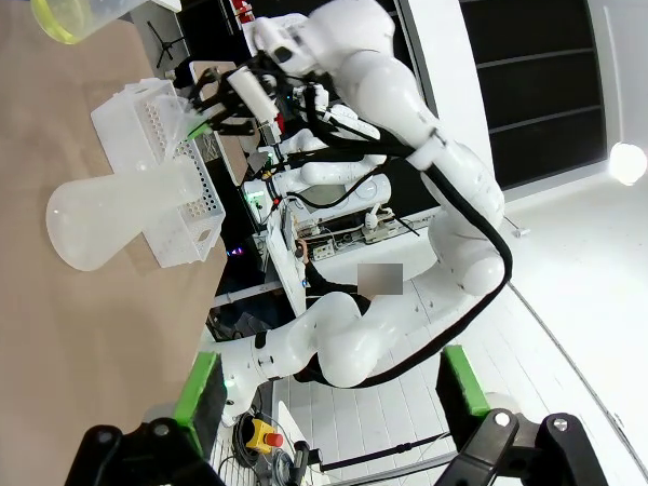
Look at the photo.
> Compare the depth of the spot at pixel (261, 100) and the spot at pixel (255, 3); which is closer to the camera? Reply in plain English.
Pretty sure it's the spot at pixel (261, 100).
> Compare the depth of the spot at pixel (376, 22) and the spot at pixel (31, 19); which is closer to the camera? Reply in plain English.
Pretty sure it's the spot at pixel (31, 19).
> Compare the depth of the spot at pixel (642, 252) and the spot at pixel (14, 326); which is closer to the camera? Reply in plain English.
Pretty sure it's the spot at pixel (14, 326).
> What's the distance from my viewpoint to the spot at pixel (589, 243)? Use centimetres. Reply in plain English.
Approximately 311.6 cm.
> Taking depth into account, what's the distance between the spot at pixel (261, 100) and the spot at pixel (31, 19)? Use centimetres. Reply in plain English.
It's about 33.8 cm.
